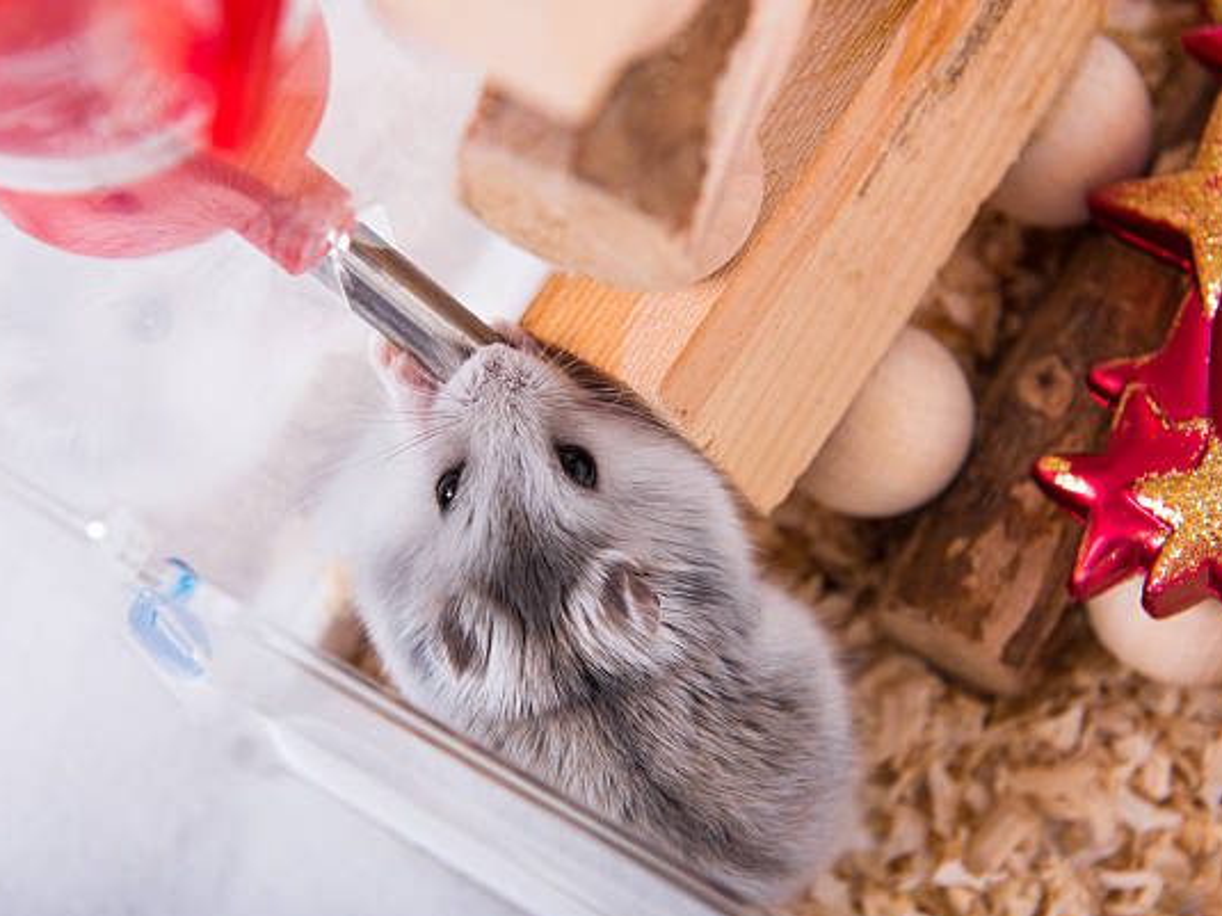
1. camera to the blue plastic clip located at [172, 622] distance pls
24.5 centimeters
2. Estimate depth: the wooden block located at [997, 503].
27.0 centimeters
3. What is the distance between the camera and the white round object located at [1081, 142]?
26.7 centimeters
4. Check whether the distance from the camera to the red star ornament located at [1113, 492] is below 39 centimeters.
yes
5. Could you estimate how far the hamster located at [597, 613] is from the camera?
22.8 centimeters
6. For the surface at [903, 435] and the surface at [722, 295], whose distance to the camera is larger?
the surface at [903, 435]
7. What depth does the camera see the surface at [563, 76] at?
15.1 centimeters
